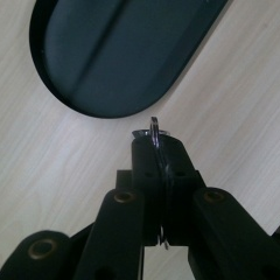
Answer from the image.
The depth of the spot at pixel (139, 155) is 0.100 meters.
For the spot at pixel (247, 210) versus the spot at pixel (211, 267), the deeper object is the spot at pixel (247, 210).
From the viewpoint of this photo, the spot at pixel (225, 163) is 0.287 meters away.
In camera coordinates, the spot at pixel (262, 124) has a depth of 0.281 meters.
